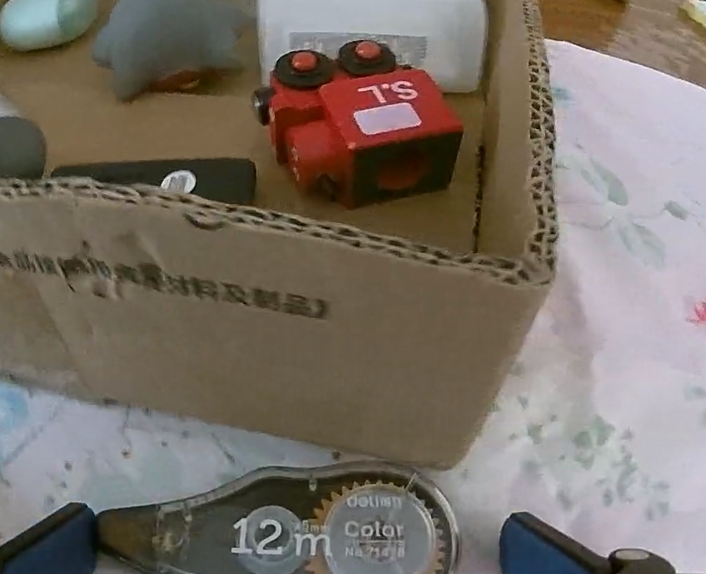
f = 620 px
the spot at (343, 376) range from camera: 12.1 cm.
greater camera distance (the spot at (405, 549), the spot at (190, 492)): The spot at (190, 492).
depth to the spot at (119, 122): 21.7 cm.
